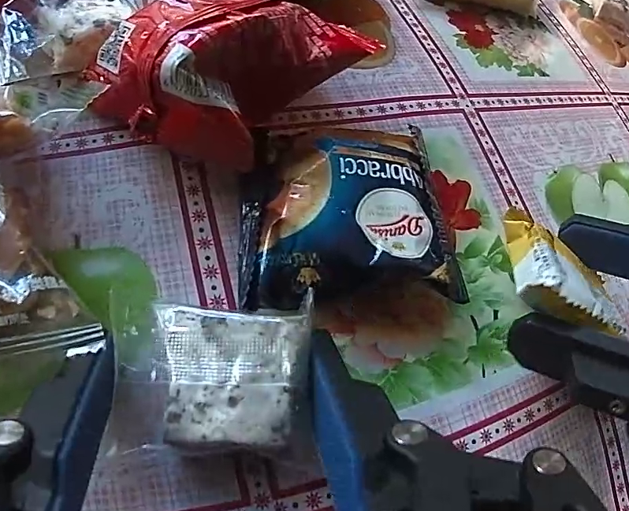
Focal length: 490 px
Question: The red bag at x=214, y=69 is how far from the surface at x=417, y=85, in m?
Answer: 0.103 m

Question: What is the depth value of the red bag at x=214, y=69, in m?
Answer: 0.122 m

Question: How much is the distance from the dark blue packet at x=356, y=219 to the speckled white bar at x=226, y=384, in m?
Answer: 0.059 m

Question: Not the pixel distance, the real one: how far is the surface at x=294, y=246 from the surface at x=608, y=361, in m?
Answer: 0.091 m

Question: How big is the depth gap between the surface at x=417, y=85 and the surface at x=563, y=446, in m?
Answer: 0.055 m

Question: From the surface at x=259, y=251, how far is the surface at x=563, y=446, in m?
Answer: 0.120 m

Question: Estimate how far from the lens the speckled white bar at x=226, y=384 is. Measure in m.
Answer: 0.106 m

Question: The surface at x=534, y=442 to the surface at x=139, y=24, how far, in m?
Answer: 0.177 m

